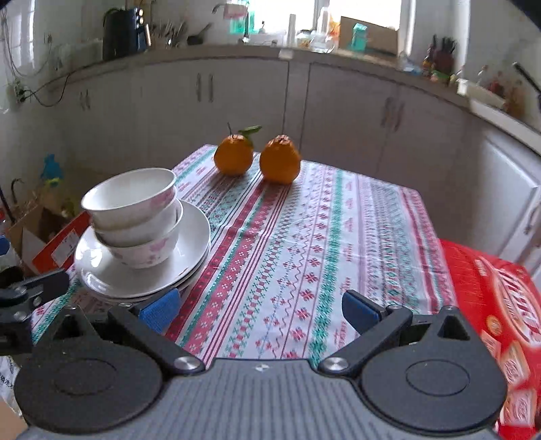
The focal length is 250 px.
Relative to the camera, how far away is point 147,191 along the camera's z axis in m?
0.282

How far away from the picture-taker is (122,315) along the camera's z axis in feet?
0.263

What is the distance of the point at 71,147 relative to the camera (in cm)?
133.7

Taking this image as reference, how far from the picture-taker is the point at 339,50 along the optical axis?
1042mm

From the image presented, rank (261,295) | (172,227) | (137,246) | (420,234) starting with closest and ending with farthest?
(137,246) → (172,227) → (261,295) → (420,234)

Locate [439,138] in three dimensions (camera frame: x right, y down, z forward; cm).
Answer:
(79.5, -42.3, 86.8)

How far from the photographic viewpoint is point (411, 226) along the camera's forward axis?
0.421 m

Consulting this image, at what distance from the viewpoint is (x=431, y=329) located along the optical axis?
0.226 ft

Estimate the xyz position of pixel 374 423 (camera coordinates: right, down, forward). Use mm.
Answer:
(21, 36, 33)

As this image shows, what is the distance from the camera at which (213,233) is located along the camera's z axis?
0.370 m

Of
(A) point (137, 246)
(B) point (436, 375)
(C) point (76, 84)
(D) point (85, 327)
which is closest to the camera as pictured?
(B) point (436, 375)

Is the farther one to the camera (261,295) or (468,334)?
(261,295)

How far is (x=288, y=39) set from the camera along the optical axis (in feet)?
3.598

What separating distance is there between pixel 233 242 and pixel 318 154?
0.869 meters

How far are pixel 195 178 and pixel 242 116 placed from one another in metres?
0.698

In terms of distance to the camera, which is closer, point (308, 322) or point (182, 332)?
point (182, 332)

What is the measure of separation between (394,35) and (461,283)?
1419mm

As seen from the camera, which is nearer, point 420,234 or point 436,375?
point 436,375

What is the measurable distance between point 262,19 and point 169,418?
172.3 centimetres

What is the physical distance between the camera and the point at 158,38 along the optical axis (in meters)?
1.062

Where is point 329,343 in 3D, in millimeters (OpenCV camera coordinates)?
(72, 119, 246)

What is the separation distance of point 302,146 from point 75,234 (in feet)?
3.258

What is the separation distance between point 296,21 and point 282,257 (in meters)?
1.407
